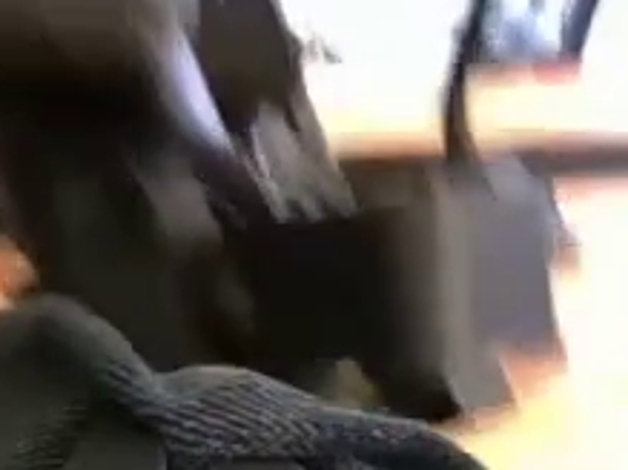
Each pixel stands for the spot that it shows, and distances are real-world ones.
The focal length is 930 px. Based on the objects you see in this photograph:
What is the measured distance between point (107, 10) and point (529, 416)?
41.1cm

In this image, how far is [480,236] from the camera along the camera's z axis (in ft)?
0.545

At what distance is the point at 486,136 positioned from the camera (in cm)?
72.8

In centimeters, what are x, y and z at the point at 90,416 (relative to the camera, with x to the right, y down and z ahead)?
(-2.3, 1.9, 9.4)

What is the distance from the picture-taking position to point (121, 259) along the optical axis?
18.5 cm

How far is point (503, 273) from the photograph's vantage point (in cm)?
17.2

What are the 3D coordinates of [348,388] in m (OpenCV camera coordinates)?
(0.005, 0.028, 0.173)

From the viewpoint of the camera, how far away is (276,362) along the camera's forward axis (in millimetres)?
184

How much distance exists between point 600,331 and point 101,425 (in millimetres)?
488

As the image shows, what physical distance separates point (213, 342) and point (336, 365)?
0.028 meters

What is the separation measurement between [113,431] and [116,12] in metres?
0.074

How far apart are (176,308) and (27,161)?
0.140 ft

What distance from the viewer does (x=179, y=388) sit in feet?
0.308

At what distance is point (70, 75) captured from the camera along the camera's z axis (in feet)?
0.501

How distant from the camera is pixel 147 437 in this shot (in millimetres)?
89

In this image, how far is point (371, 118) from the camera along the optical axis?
73.5cm

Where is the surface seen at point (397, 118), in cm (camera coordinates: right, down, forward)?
(5.7, -8.6, 73.7)
